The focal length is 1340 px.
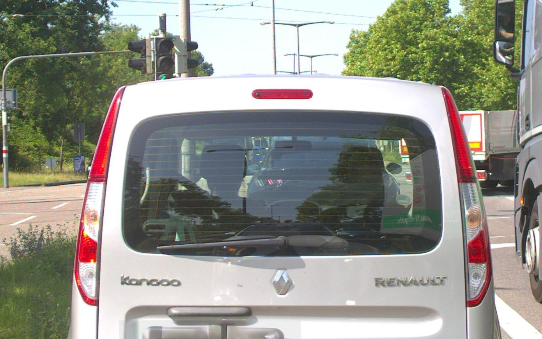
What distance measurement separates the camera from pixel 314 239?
5.08m

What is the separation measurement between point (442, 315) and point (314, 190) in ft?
2.19

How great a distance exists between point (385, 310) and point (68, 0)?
76.7 meters

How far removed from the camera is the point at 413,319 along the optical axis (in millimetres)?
5024

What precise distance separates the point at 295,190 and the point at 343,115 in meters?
0.35

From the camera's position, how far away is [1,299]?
34.8 feet

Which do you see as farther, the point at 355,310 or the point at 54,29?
the point at 54,29

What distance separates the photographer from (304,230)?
5.03m

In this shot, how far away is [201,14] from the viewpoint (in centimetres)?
2351

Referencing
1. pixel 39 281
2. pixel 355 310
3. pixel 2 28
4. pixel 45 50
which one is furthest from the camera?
pixel 2 28

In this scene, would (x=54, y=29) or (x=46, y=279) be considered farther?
(x=54, y=29)

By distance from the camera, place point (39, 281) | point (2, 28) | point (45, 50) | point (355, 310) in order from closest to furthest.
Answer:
point (355, 310), point (39, 281), point (45, 50), point (2, 28)

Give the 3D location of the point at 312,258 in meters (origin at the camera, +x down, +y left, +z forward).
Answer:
(0.33, -0.15, 4.97)

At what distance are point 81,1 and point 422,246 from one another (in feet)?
234

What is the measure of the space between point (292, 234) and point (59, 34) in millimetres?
66198

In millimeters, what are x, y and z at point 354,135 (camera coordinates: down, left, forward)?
(-128, -314, 5046)

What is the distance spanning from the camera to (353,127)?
5.08 m

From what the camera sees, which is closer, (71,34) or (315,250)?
(315,250)

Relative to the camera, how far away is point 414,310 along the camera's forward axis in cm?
500

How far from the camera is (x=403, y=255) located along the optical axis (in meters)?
4.98

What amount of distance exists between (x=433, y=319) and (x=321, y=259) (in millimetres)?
485

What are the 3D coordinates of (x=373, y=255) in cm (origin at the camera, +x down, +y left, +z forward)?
(32, -39, 506)

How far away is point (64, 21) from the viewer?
72999 millimetres
